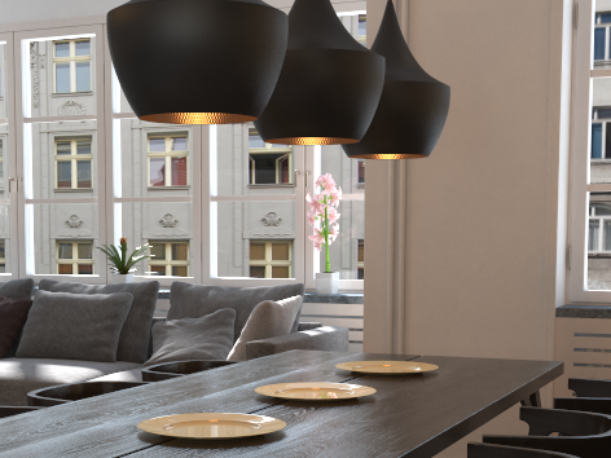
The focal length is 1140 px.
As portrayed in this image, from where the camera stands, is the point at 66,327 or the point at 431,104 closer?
the point at 431,104

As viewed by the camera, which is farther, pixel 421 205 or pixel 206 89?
pixel 421 205

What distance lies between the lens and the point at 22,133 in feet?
24.9

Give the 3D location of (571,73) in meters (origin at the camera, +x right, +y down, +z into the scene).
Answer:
(1.25, -0.73, 5.58)

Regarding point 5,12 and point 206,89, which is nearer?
point 206,89

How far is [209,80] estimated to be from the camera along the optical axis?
8.18 feet

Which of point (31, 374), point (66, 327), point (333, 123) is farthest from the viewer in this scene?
point (66, 327)

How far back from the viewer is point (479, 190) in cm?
548

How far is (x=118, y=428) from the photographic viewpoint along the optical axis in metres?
2.72

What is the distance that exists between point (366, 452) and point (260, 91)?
829 millimetres

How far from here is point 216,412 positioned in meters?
3.00

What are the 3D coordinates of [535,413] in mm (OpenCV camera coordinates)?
(637, 511, 3160)

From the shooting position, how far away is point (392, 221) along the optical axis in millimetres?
5613

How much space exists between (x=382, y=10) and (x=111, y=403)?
3086 millimetres

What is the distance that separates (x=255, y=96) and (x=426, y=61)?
3131 mm

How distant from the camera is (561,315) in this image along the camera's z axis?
5329 mm

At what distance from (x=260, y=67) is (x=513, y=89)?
308 cm

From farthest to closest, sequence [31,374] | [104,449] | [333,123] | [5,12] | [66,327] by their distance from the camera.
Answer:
[5,12] > [66,327] > [31,374] > [333,123] > [104,449]

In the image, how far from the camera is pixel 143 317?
21.4 feet

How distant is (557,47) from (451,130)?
23.6 inches

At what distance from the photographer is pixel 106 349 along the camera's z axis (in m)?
6.33

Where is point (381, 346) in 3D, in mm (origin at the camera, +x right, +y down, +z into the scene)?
(375, 581, 5661)

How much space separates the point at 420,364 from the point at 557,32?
2021mm
